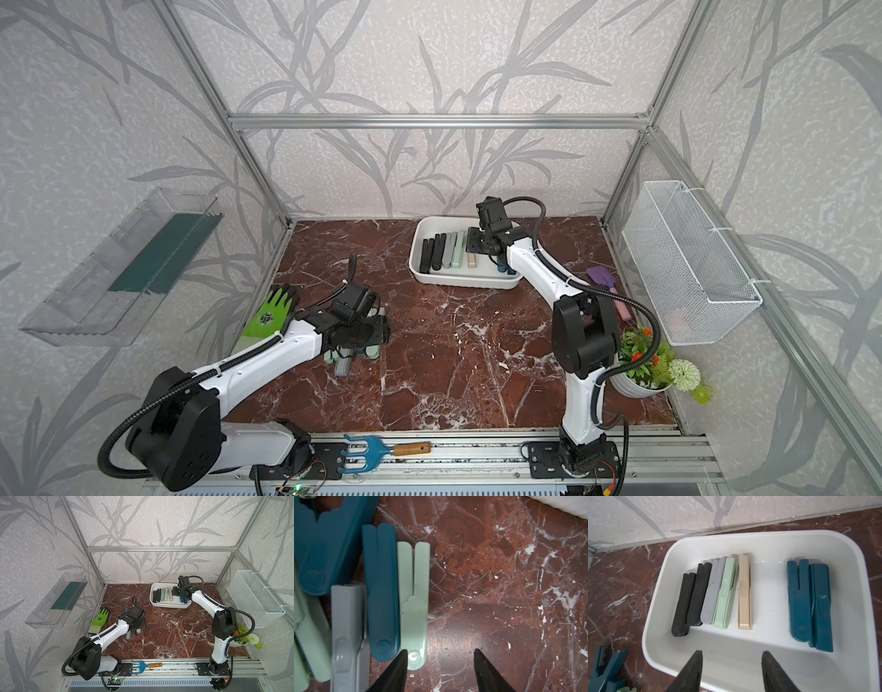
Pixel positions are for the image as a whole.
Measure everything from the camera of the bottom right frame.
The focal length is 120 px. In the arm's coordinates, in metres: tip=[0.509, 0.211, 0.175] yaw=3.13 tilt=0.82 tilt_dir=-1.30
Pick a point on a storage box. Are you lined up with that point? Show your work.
Storage box: at (651, 613)
Going straight down, the gripper lands at: (752, 640)
Error right in the image ≈ -0.197 m
Error up in the image ≈ 0.048 m
Image right, in the arm's axes = (cos(yaw), sin(yaw)) = (cos(3.13), sin(3.13)) = (-1.000, 0.012)
Image up, in the arm's axes = (-sin(yaw), cos(yaw)) = (-0.012, -1.000)
Move = error right × image right + error up × image up = -0.197 × (-1.000, 0.012) + 0.048 × (-0.012, -1.000) = (0.196, -0.050) m
Goal = tip + move = (0.509, 0.211) + (0.196, -0.050) = (0.705, 0.161) m
Length of the move = √(0.196² + (-0.050)²) = 0.202 m
Lined up (within 0.02 m)? 0.202 ≥ 0.02, so no
